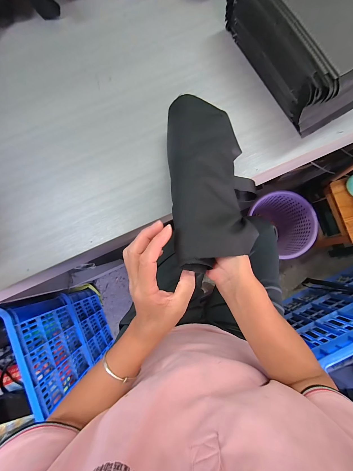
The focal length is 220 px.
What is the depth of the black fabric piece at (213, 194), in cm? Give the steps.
Edge pixels: (177, 97), (212, 267)
Physical size: about 26.1 cm
Size in the image = sqrt((212 - 177)^2 + (267 - 97)^2) = 174 px
Depth = focal length * physical size / size in the image = 220 * 26.1 / 174 = 33.0 cm
